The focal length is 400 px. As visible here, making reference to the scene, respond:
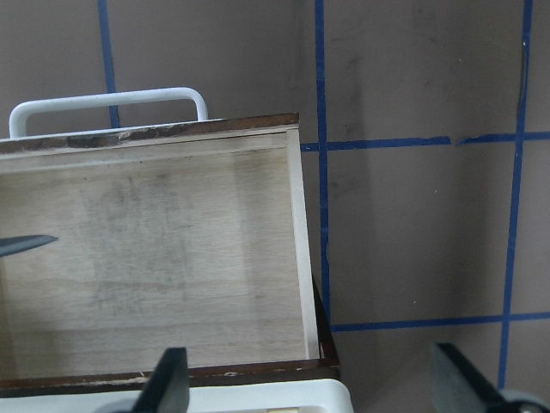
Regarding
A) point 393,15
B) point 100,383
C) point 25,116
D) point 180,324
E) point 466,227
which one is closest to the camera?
point 100,383

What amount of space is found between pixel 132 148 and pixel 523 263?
491mm

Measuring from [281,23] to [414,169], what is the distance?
23.3cm

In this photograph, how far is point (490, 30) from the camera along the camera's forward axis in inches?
17.93

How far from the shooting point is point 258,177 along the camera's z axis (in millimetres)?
373

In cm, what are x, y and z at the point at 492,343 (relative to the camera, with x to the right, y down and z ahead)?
(28.7, 18.9, 53.4)

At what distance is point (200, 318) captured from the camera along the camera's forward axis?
1.255ft

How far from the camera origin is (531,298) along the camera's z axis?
0.52m

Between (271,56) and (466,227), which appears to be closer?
(271,56)

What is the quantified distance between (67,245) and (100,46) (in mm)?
232

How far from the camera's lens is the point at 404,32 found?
454 millimetres

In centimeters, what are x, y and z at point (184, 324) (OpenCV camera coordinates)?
(-9.2, 11.7, 38.3)

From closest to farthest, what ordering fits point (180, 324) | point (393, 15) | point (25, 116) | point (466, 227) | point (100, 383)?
1. point (100, 383)
2. point (25, 116)
3. point (180, 324)
4. point (393, 15)
5. point (466, 227)

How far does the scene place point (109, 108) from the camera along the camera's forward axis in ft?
1.53

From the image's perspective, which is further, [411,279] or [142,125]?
[411,279]

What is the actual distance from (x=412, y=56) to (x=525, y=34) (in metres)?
0.13

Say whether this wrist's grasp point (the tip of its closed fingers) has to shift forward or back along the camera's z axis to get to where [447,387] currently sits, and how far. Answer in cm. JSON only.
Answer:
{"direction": "back", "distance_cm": 2.9}

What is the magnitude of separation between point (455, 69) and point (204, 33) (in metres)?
0.29

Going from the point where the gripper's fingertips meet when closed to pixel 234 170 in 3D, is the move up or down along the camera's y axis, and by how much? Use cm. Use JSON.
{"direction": "up", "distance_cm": 9.1}

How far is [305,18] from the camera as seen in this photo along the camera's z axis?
44.9cm

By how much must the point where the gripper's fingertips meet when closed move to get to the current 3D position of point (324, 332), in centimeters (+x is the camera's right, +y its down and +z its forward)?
(2.9, 5.5, 19.5)

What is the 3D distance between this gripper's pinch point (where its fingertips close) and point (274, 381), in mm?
165

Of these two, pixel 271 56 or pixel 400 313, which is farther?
pixel 400 313

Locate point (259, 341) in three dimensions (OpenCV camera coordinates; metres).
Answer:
(-0.020, 0.134, 0.387)

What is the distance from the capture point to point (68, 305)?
0.38 m

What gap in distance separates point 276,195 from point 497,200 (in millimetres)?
300

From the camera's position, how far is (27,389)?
0.31 metres
